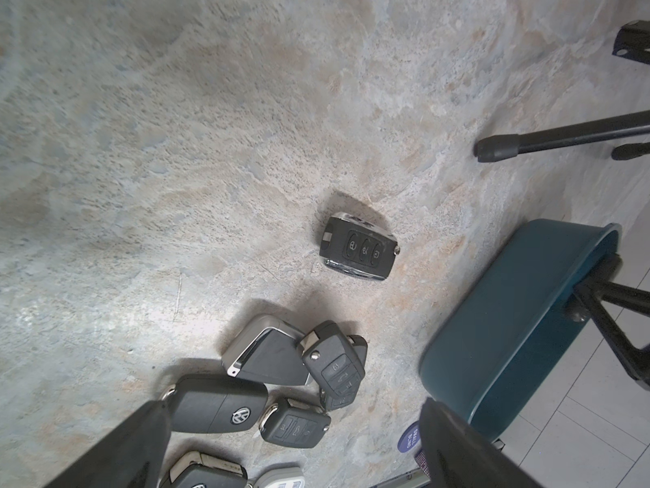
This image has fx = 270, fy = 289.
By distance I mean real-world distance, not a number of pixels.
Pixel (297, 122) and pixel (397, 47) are 7.4cm apart.
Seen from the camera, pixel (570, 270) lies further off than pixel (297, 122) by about 12.6cm.
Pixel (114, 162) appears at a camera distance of 10.3cm.
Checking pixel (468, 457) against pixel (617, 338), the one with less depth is pixel (468, 457).
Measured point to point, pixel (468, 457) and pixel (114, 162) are 14.9cm apart.
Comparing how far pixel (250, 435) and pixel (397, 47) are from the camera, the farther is pixel (250, 435).
